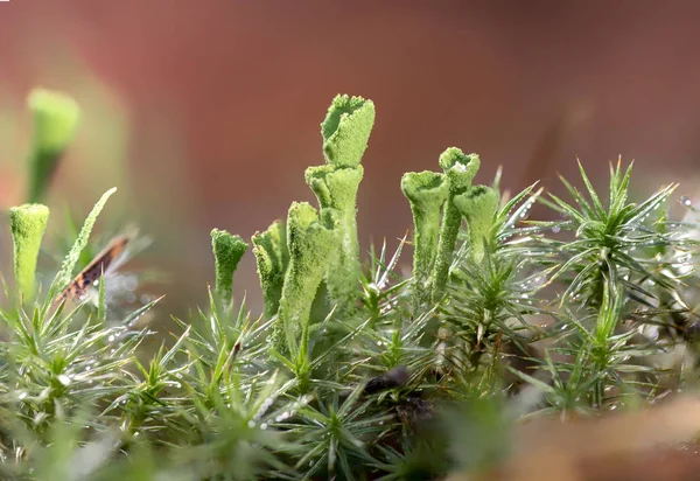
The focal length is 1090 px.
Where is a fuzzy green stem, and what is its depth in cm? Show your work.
Pixel: (450, 213)
Edge pixels: (436, 300), (461, 151)
Size in the image = √((461 − 436)² + (300 − 151)²) = 151 px
Actual size ≈ 1.7 cm
Depth = focal length × actual size ÷ size in the image = 1090 × 1.7 ÷ 151 = 12.3 cm
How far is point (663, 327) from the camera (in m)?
0.13
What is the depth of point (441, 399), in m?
0.12
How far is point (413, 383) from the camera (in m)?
0.12
